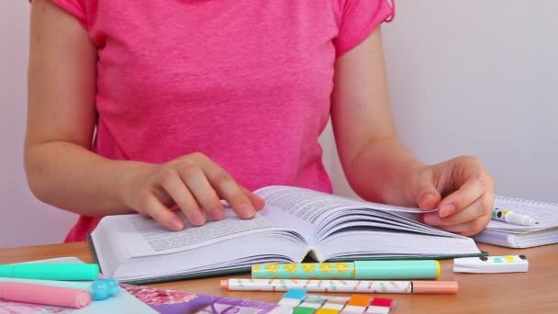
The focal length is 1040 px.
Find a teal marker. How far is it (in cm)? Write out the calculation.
Pixel: (349, 271)
Opposite edges: (251, 271), (439, 269)
Apparent size = sqrt((439 - 251)^2 + (271 - 269)^2) = 188 px
Real size: about 12.9 cm
Distance from the camera = focal length * real size / apparent size = 1040 * 12.9 / 188 = 71.4 cm
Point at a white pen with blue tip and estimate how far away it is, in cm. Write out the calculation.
Pixel: (512, 218)
Opposite edges: (492, 212), (538, 223)
Apparent size = sqrt((538 - 492)^2 + (223 - 212)^2) = 47 px
Real size: about 3.9 cm
Distance from the camera = focal length * real size / apparent size = 1040 * 3.9 / 47 = 86.3 cm
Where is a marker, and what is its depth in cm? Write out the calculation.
Pixel: (342, 285)
Opposite edges: (221, 284), (456, 287)
Apparent size = sqrt((456 - 221)^2 + (287 - 284)^2) = 235 px
Real size: about 15.8 cm
Distance from the camera = focal length * real size / apparent size = 1040 * 15.8 / 235 = 69.9 cm
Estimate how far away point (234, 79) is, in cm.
105.1
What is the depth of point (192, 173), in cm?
80.1
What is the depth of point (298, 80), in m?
1.079
